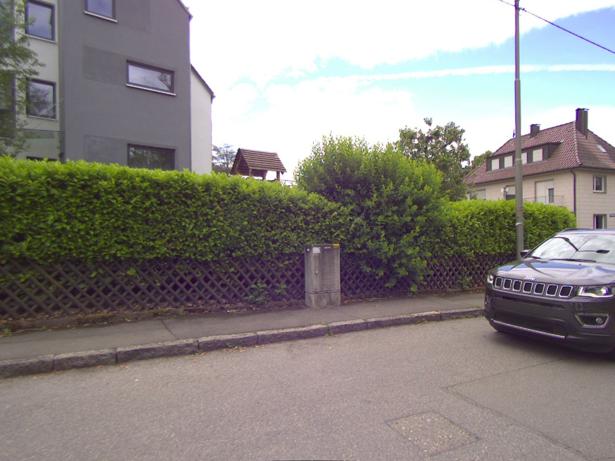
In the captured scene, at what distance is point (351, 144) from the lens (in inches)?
317

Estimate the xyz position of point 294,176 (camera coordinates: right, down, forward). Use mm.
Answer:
(-293, -1212, 8798)

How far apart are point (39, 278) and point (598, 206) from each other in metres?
34.5

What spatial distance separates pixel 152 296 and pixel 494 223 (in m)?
8.34

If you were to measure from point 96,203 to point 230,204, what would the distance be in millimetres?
2051

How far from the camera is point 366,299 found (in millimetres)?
7491

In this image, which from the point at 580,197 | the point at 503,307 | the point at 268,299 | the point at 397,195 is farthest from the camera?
the point at 580,197

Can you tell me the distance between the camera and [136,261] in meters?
6.00

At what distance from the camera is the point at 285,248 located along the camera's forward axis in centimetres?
713

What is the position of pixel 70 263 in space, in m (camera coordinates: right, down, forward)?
(-3.70, 0.50, 5.96)

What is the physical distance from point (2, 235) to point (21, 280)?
636 millimetres

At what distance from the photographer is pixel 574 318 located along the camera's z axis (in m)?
4.48

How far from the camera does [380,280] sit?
8.13 meters

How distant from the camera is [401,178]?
7700mm

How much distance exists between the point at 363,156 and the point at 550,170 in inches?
1088

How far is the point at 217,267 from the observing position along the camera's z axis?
6.57 m

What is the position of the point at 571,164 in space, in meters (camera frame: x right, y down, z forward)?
(19.13, -4.55, 27.19)

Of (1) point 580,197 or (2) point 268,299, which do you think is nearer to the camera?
(2) point 268,299

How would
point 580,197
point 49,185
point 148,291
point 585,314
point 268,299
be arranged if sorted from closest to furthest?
point 585,314
point 49,185
point 148,291
point 268,299
point 580,197

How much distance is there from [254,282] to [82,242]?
3034 mm

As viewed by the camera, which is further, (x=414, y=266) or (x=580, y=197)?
(x=580, y=197)

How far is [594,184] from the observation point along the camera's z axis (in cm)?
3003

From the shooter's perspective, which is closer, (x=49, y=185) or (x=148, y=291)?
(x=49, y=185)
